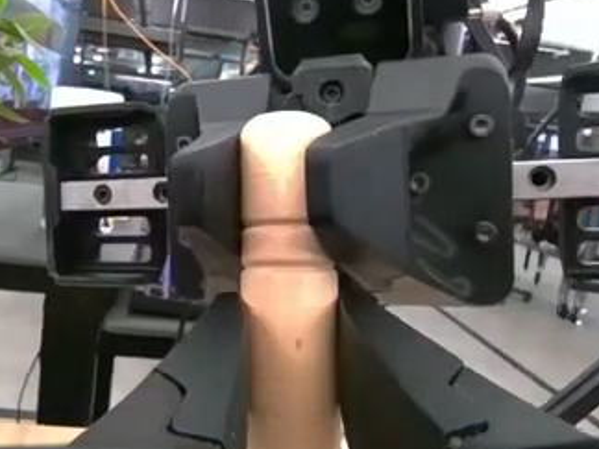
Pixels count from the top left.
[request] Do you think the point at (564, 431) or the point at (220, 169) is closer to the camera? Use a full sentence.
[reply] Between the point at (564, 431) and the point at (220, 169), the one closer to the camera is the point at (564, 431).
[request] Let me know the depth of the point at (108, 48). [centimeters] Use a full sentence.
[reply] The distance from the camera to the point at (108, 48) is 422.0 cm.
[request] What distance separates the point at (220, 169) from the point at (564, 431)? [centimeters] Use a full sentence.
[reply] Between the point at (220, 169) and the point at (564, 431), the distance is 6.0 cm.
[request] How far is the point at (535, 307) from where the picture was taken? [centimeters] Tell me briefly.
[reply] The depth of the point at (535, 307) is 479.0 cm.
